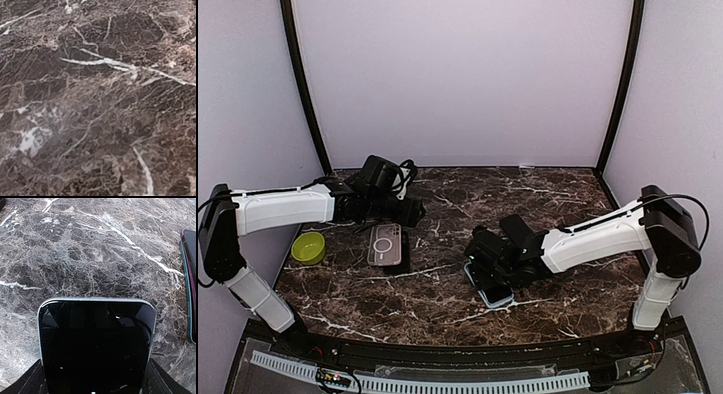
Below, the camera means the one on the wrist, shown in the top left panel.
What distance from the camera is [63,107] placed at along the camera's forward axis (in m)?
0.287

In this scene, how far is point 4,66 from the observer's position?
32.0cm

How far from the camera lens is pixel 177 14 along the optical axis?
13.44 inches

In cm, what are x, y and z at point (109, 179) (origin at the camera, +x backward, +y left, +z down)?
(-24.7, -0.9, 6.8)

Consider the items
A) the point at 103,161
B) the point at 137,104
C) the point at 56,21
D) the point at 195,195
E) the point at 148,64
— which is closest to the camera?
the point at 195,195

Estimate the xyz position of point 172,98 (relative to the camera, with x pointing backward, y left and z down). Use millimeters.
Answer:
(-283, -71, 0)

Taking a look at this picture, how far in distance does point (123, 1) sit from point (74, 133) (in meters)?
0.179

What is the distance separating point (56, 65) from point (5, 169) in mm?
117

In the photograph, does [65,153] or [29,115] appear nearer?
[65,153]

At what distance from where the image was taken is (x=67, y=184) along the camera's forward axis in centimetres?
24.8

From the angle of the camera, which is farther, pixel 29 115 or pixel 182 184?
pixel 29 115

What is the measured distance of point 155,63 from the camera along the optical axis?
1.003 ft

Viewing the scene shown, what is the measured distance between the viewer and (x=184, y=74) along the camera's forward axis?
29.6 centimetres

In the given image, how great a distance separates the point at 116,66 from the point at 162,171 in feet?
0.384

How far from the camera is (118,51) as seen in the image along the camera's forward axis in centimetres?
31.7

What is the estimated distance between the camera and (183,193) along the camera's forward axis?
0.772 ft

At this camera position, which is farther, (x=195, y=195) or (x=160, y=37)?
(x=160, y=37)

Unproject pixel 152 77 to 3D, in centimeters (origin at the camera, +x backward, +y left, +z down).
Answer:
(-29.7, -5.3, -2.1)

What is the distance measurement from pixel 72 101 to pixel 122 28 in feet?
0.342

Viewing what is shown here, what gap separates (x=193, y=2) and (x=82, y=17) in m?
0.136

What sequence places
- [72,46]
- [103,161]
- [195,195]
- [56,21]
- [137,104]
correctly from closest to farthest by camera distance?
[195,195], [103,161], [137,104], [72,46], [56,21]

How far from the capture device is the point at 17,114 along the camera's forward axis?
11.33 inches

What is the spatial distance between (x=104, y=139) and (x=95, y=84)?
0.192 feet
